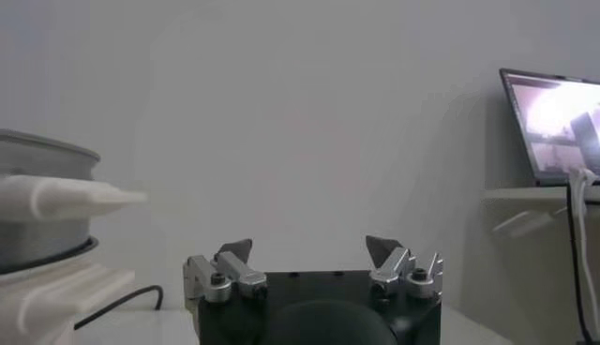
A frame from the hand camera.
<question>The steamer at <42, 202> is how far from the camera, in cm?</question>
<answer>Its depth is about 14.3 cm.</answer>
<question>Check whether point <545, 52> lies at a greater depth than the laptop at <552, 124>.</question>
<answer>Yes.</answer>
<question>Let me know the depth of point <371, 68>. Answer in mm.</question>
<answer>I'd say 550 mm.</answer>
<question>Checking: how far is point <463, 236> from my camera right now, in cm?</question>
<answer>That's 55.8 cm.</answer>
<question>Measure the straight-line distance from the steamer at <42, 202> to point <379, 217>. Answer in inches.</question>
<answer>It's about 18.7 in.</answer>
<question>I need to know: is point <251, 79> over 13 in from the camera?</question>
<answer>Yes.</answer>
